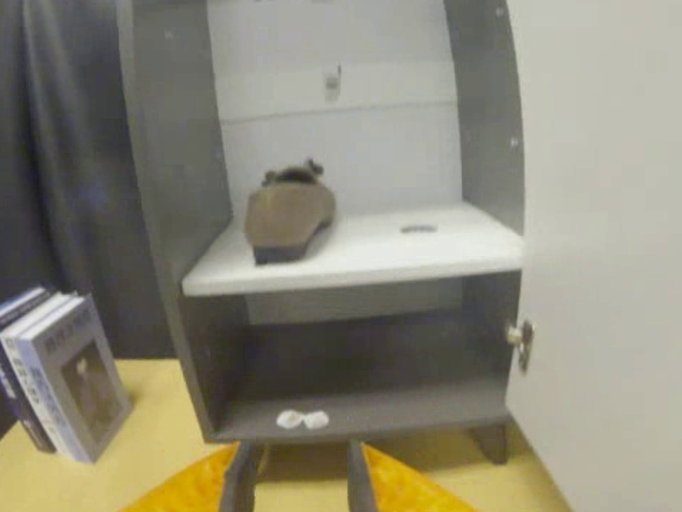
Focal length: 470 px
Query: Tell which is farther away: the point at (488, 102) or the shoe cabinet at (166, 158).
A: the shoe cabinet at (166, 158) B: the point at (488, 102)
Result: B: the point at (488, 102)
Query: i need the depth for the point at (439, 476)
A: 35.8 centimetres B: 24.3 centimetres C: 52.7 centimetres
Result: C: 52.7 centimetres
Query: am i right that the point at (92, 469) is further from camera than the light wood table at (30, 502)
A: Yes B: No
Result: A: Yes
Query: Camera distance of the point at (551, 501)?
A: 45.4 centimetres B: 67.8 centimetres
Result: A: 45.4 centimetres
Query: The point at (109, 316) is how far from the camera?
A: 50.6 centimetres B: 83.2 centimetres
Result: B: 83.2 centimetres
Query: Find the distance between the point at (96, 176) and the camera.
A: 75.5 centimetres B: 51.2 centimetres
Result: A: 75.5 centimetres
